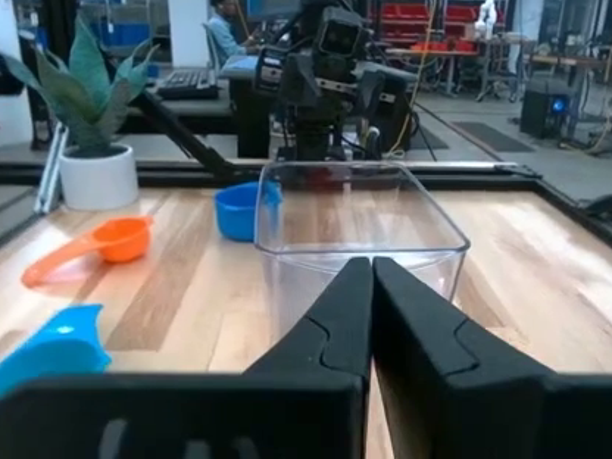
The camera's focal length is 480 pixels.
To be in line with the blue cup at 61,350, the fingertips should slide 19.9 centimetres left.
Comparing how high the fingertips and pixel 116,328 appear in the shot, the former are higher.
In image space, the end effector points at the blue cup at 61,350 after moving down.
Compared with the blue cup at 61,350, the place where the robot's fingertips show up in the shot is higher.
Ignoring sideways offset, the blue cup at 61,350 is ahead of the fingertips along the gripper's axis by 17.8 centimetres.
